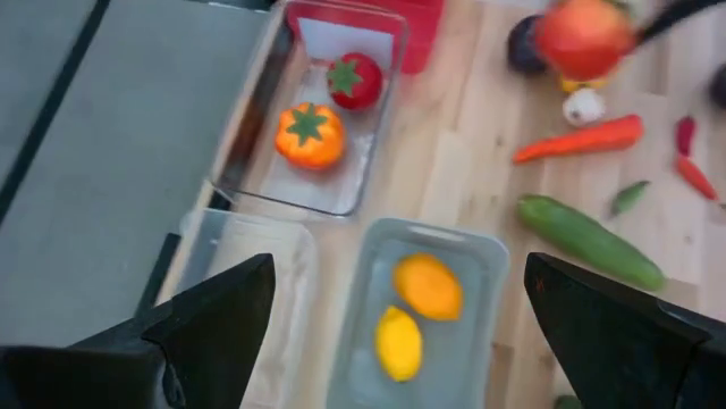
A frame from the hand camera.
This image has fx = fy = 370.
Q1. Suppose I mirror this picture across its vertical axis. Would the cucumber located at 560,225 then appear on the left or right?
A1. left

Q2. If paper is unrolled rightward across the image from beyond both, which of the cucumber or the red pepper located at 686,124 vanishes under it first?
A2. the cucumber

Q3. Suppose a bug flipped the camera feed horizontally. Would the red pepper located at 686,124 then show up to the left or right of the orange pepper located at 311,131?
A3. left

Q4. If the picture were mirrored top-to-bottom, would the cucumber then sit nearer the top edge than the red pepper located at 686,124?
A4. yes

